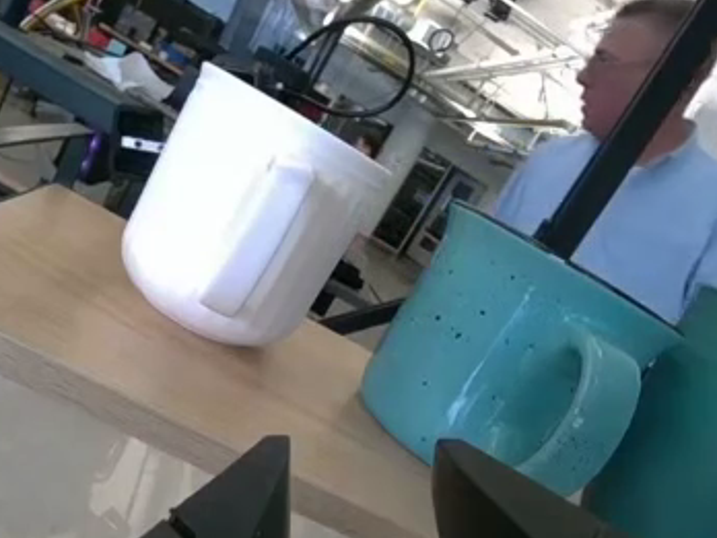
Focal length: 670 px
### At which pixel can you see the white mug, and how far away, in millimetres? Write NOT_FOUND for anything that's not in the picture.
(x=248, y=207), 232 millimetres

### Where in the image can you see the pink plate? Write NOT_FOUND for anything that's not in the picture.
NOT_FOUND

